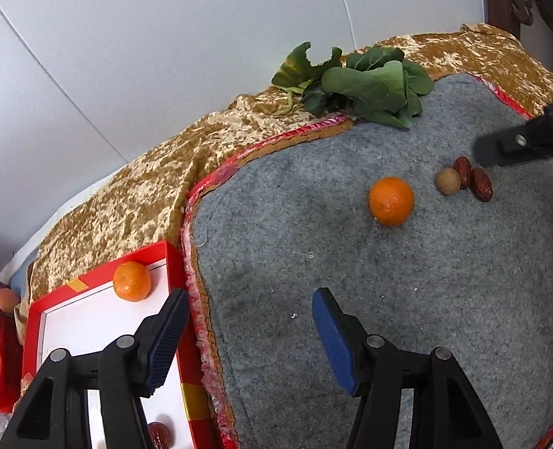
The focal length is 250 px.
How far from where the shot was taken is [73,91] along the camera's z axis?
0.672 feet

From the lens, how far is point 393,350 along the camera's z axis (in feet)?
0.227

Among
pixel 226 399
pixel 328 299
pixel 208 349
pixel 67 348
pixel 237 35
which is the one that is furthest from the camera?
pixel 237 35

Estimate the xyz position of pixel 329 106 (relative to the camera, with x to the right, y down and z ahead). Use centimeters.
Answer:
(5.4, -11.4, 21.8)

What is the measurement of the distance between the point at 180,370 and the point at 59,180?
38.0cm

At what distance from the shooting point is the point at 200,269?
0.600 feet

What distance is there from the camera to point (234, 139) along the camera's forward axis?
10.46 inches

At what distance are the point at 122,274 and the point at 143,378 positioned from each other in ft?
0.492

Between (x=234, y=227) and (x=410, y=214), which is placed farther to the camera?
(x=234, y=227)

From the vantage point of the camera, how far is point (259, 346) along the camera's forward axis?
150mm

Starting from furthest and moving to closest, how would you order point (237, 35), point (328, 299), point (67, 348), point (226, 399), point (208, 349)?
point (237, 35)
point (67, 348)
point (208, 349)
point (226, 399)
point (328, 299)

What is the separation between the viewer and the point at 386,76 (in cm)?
17.6

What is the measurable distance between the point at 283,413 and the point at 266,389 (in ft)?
0.066

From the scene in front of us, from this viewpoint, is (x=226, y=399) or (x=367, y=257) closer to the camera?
(x=226, y=399)

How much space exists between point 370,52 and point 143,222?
1.000 ft

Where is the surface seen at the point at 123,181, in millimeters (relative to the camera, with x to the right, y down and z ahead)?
(-201, -59, 280)

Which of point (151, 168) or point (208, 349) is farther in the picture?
point (151, 168)

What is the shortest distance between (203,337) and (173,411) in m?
0.065

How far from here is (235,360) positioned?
146 millimetres

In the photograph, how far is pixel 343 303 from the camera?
0.155 metres

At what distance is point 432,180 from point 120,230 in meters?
0.314

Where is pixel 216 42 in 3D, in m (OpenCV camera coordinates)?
(-0.068, -0.228, 0.241)

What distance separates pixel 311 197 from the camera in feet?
0.637
